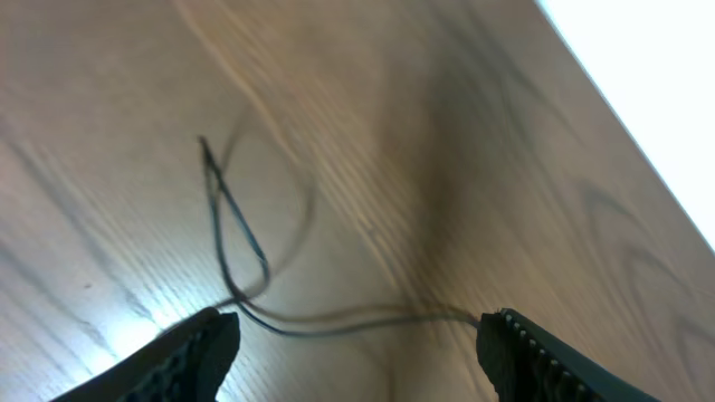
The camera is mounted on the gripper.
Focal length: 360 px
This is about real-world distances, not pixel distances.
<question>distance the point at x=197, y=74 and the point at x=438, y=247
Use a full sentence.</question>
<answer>The 3D distance between the point at x=197, y=74 and the point at x=438, y=247 comes to 29.8 centimetres.</answer>
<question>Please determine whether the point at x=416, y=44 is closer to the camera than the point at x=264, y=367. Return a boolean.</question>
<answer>false</answer>
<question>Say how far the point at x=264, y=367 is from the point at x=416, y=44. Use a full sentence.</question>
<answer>From the point at x=264, y=367 to the point at x=416, y=44 it is 36.9 centimetres.</answer>
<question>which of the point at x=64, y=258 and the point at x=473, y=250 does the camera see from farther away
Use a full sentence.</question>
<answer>Of the point at x=64, y=258 and the point at x=473, y=250, the camera is farther from the point at x=473, y=250.</answer>
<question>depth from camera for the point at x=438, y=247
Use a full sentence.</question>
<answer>In camera coordinates, the point at x=438, y=247 has a depth of 38.5 centimetres.</answer>
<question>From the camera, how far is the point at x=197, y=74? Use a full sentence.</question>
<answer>The depth at the point at x=197, y=74 is 34.9 centimetres.</answer>
